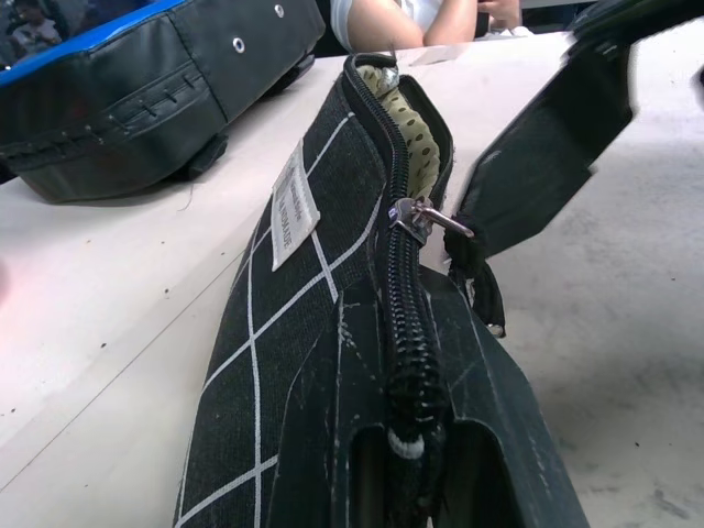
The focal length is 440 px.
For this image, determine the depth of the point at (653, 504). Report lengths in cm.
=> Around 11.4 cm
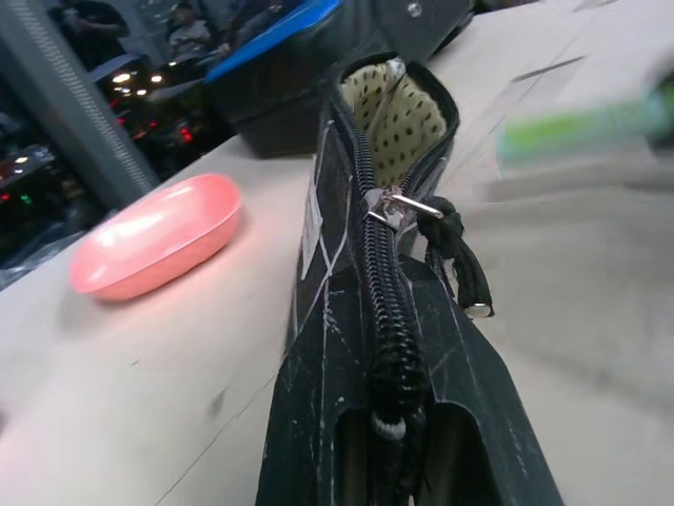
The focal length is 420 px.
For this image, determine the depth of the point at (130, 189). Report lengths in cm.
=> Around 72.4 cm
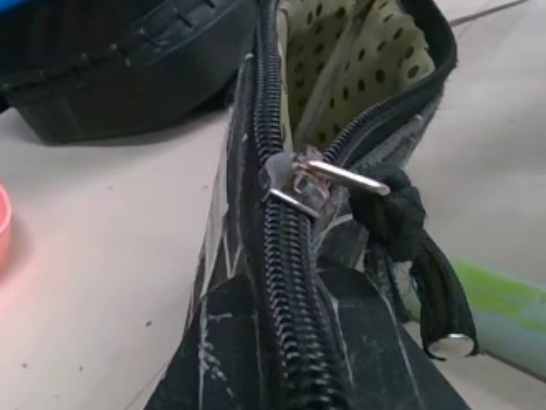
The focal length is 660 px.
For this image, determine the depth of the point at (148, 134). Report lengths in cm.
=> Around 44.2 cm
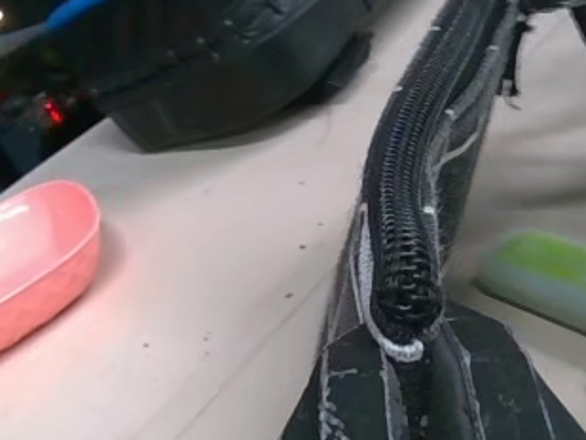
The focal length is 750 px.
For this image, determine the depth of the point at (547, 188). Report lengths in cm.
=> Around 28.2 cm
